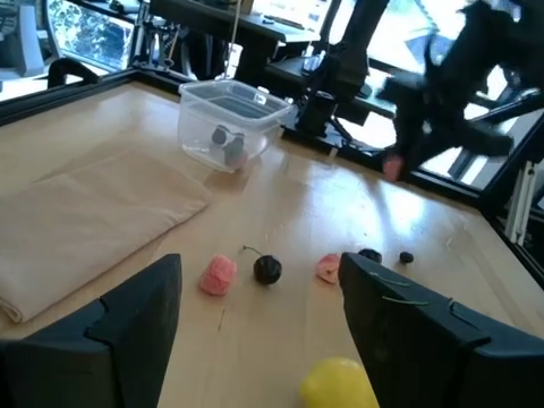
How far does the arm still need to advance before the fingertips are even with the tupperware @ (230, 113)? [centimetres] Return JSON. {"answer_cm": 36.3}
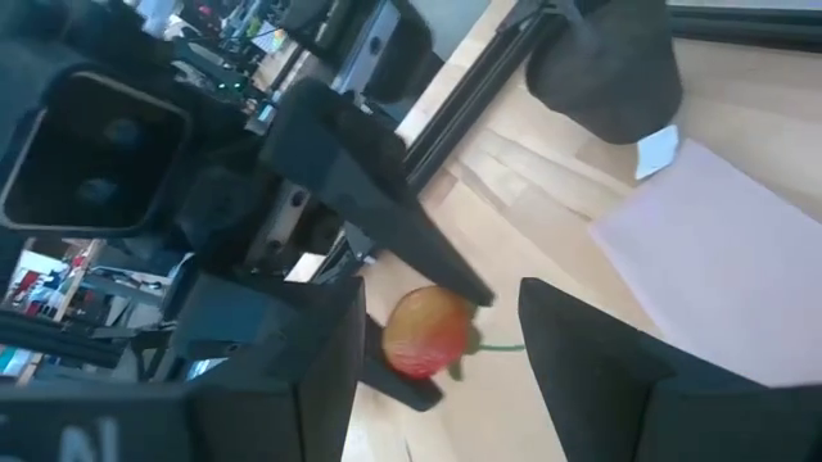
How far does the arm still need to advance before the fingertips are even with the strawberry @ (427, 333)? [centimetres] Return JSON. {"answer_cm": 0.9}
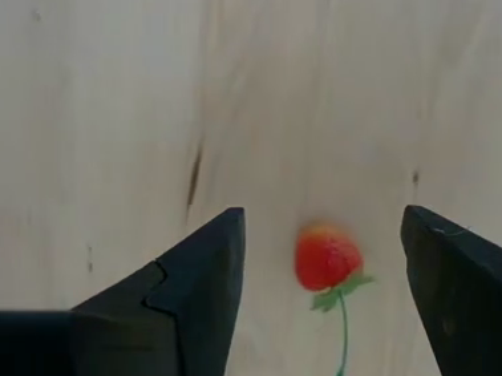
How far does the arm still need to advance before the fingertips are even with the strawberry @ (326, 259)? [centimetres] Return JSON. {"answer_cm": 4.2}
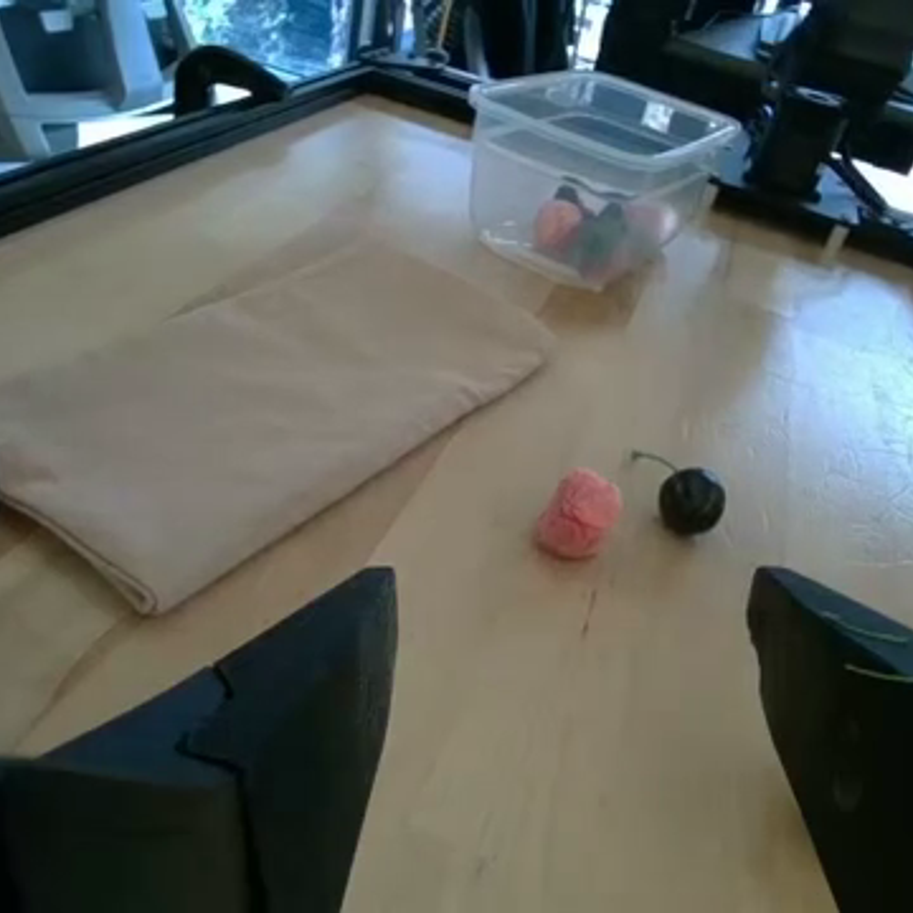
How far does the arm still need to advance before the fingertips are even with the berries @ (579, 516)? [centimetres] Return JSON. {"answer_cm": 16.8}
